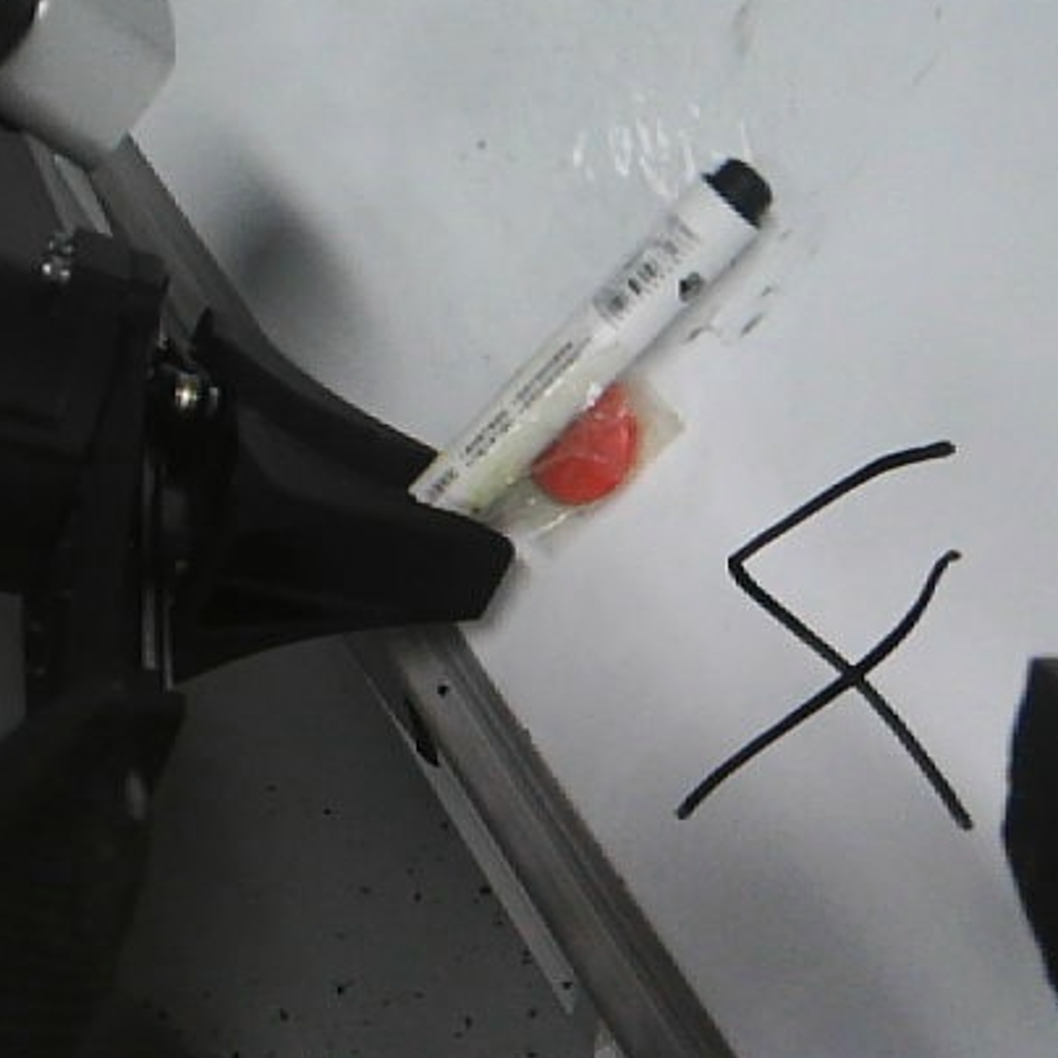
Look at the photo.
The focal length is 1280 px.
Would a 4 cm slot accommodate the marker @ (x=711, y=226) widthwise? yes
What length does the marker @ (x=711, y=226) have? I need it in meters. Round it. About 0.10 m.
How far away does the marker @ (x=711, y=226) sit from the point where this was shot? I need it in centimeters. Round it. Close to 26 cm.
